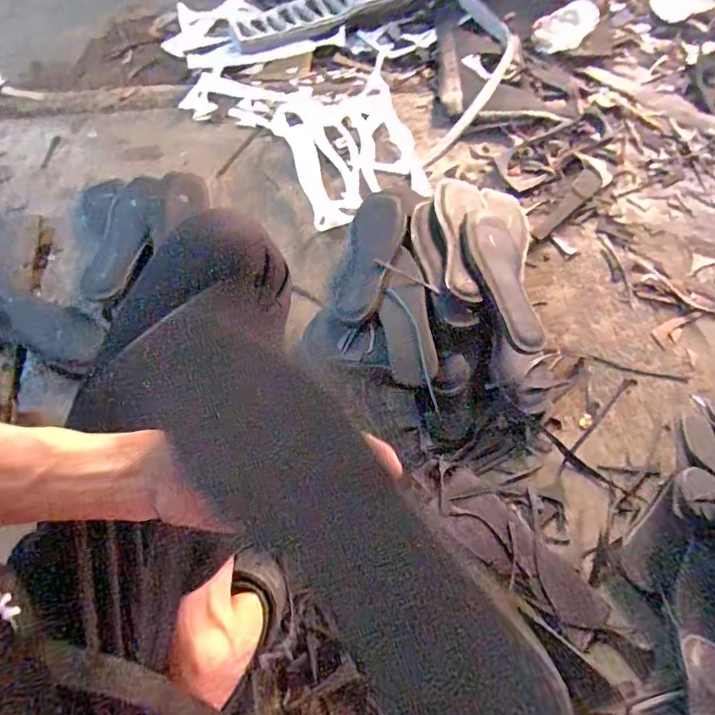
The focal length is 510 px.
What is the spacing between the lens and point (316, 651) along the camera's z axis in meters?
0.58

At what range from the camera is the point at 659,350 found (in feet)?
2.60

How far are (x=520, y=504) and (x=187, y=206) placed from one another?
70.2cm

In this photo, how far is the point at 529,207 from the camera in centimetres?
91.2

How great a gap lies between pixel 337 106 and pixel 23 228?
23.72 inches

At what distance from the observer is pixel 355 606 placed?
2.016ft

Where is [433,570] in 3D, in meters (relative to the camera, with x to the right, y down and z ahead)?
(0.098, 0.275, 0.652)

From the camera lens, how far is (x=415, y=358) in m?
0.74

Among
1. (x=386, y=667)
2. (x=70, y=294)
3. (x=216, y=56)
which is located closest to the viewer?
(x=386, y=667)

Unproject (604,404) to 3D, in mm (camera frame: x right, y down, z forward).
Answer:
(368, 70, 752)

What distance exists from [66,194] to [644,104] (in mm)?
1140

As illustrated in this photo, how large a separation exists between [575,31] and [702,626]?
1189 millimetres

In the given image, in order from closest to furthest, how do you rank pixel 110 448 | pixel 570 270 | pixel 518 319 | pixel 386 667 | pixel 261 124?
pixel 110 448, pixel 386 667, pixel 518 319, pixel 570 270, pixel 261 124

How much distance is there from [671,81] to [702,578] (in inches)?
40.25

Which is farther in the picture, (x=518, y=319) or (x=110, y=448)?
(x=518, y=319)

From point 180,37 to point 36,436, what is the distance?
3.543 feet

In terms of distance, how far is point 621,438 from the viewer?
71.9 centimetres

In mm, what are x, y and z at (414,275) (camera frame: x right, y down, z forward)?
(84, -120, 741)

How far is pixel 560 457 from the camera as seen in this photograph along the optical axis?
711mm

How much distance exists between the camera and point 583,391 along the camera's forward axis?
29.86 inches

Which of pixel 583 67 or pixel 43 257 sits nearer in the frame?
pixel 43 257

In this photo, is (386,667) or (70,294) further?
(70,294)

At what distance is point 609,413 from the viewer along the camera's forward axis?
2.432 feet
